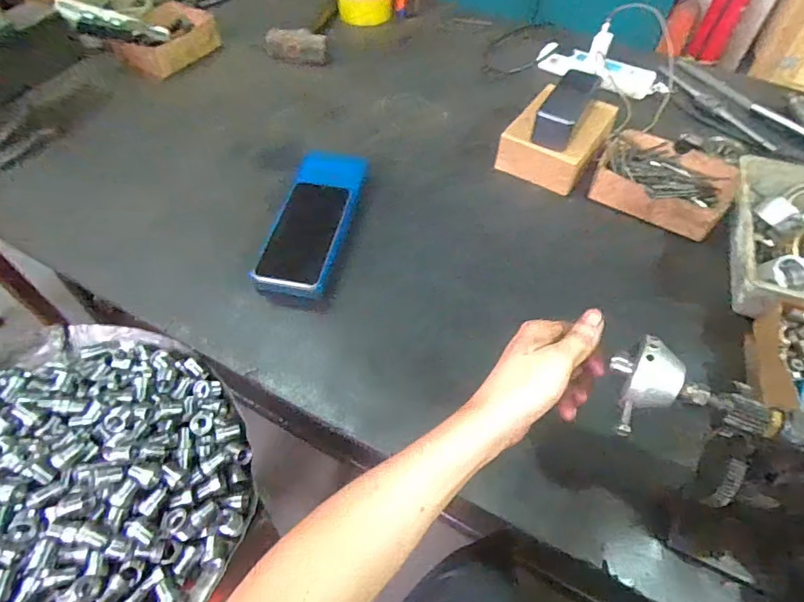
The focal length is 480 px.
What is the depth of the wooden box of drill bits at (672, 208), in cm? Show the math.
Endpoints: (599, 159), (729, 208)
Physical span ≈ 19.8 cm
Apparent span = √((729 − 599)² + (208 − 159)²) = 139 px
Depth = focal length × physical span / apparent span = 480 × 19.8 / 139 = 68.4 cm
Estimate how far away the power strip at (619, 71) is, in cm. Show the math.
Endpoints: (539, 54), (667, 91)
Physical span ≈ 24.5 cm
Apparent span = √((667 − 539)² + (91 − 54)²) = 133 px
Depth = focal length × physical span / apparent span = 480 × 24.5 / 133 = 88.4 cm
